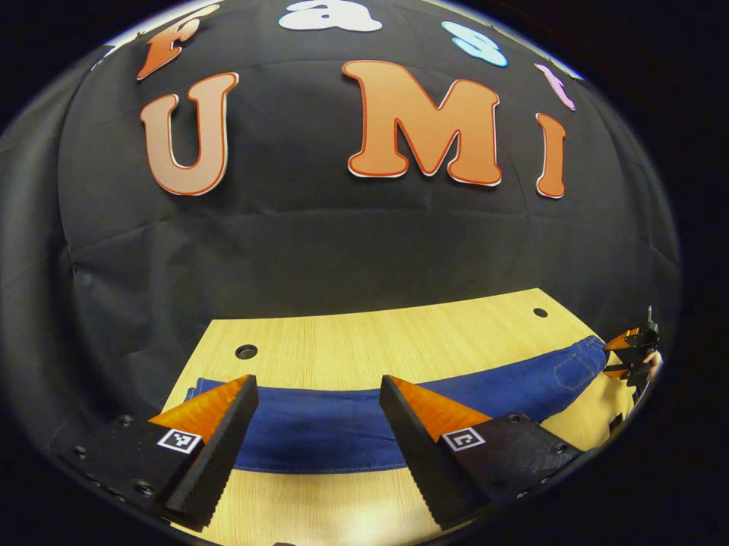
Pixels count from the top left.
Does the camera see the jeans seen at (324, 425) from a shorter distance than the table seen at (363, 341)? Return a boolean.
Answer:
true
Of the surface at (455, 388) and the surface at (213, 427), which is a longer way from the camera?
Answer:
surface at (455, 388)
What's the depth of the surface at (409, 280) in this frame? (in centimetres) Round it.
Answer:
64
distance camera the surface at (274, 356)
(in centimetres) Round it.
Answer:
51
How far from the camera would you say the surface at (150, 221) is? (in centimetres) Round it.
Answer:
41
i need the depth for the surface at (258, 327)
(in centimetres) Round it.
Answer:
60
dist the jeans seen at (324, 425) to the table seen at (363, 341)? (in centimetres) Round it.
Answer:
26
